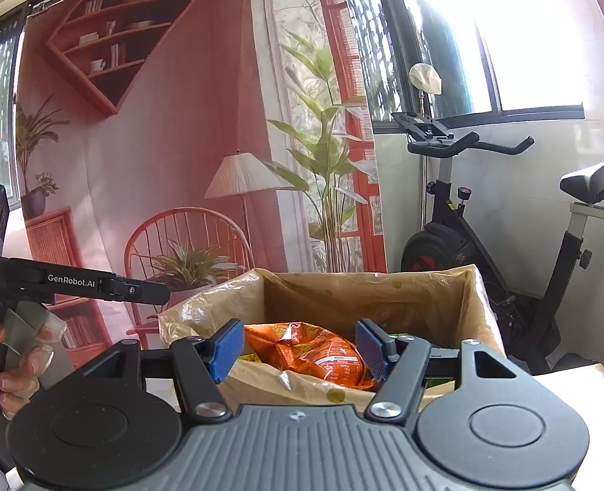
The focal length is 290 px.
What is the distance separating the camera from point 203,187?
840 millimetres

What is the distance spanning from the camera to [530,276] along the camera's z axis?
0.922 m

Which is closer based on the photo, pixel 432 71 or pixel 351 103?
pixel 351 103

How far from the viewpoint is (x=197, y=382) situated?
0.216ft

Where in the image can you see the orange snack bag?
(308, 353)

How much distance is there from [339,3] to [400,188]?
34.69 inches

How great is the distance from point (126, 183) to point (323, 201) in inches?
24.66

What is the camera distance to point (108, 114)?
68.9 cm

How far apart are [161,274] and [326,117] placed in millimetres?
732

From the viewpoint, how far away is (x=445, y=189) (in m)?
1.063

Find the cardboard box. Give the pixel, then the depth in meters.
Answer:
[364, 299], 0.356 meters

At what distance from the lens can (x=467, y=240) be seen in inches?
38.83

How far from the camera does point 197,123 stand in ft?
2.605

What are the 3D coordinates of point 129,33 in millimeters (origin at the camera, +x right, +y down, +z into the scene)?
(-540, -674, 643)

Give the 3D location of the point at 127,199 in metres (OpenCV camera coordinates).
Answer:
(-0.512, -0.136, 0.761)

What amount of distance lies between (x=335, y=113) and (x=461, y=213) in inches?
23.60

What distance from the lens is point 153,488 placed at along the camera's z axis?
0.032 meters

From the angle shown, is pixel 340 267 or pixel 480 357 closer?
pixel 480 357

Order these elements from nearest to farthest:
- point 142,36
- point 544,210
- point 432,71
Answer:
point 142,36 → point 544,210 → point 432,71
